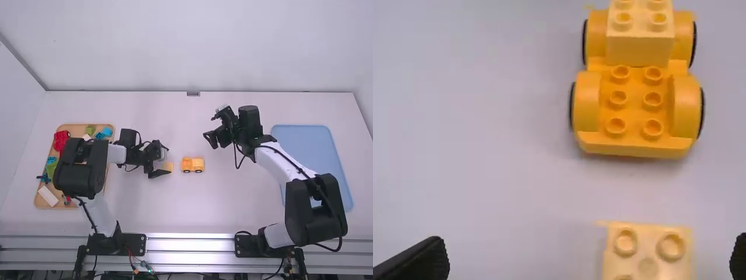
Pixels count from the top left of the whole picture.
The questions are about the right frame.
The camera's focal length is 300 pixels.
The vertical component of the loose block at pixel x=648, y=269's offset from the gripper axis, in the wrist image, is 0.013 metres down.
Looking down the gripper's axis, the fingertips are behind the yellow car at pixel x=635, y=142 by 0.048 metres.
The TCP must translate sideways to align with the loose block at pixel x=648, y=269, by 0.021 metres right.
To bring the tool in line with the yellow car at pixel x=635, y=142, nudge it right.
